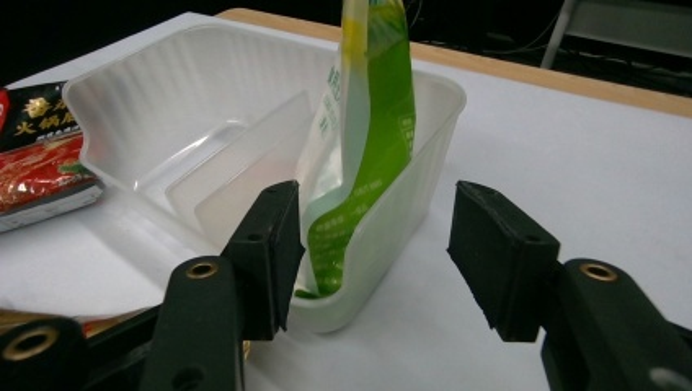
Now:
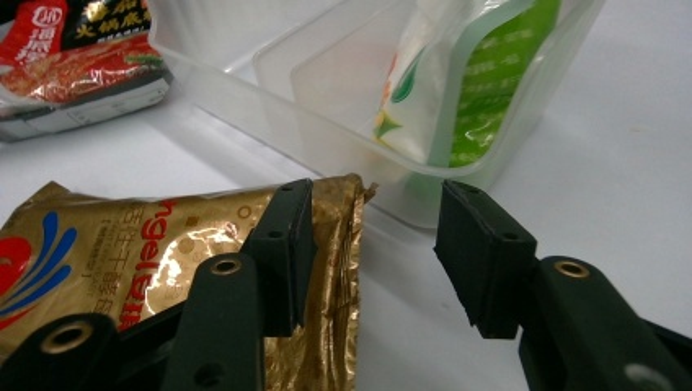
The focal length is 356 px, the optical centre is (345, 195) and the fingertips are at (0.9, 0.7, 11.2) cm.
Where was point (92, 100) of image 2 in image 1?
[25, 208]
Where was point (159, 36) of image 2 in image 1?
[90, 152]
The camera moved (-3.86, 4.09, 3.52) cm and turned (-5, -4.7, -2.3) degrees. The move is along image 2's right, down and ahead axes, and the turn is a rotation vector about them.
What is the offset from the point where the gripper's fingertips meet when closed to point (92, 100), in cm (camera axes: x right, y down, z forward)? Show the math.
Same point in image 1: (25, 208)
Lens distortion: small
Corrected for the turn = (25, 208) rotated by (5, 4.7, 2.3) degrees = (74, 166)
Disparity in y = 166 - 100 = 66 px
Pixels from centre = 166 - 195 = -29 px
Depth = (focal length * move down - pixels from centre * move ahead) / disparity = (356 * 4.09 - (-29) * 3.52) / 66 = (1456.04 - (-102.08)) / 66 = 1558.12 / 66 = 23.6 cm
Right of the camera: about -17.0 cm
Down from the camera: about -6.4 cm
Offset = (right, down, depth) - fingertips = (-17.0, -6.4, 23.6) - (0.9, 0.7, 11.2) = (-17.9, -7.1, 12.4) cm
Between the fingers? no
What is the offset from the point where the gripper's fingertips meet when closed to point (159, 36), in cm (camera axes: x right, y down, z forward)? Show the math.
Same point in image 1: (90, 152)
Lens distortion: small
Corrected for the turn = (90, 152) rotated by (5, 4.7, 2.3) degrees = (131, 114)
Disparity in y = 114 - 36 = 78 px
Pixels from centre = 114 - 195 = -81 px
Depth = (focal length * move down - pixels from centre * move ahead) / disparity = (356 * 4.09 - (-81) * 3.52) / 78 = (1456.04 - (-285.12)) / 78 = 1741.16 / 78 = 22.3 cm
Right of the camera: about -11.8 cm
Down from the camera: about -10.1 cm
Offset = (right, down, depth) - fingertips = (-11.8, -10.1, 22.3) - (0.9, 0.7, 11.2) = (-12.7, -10.8, 11.1) cm
Between the fingers? no
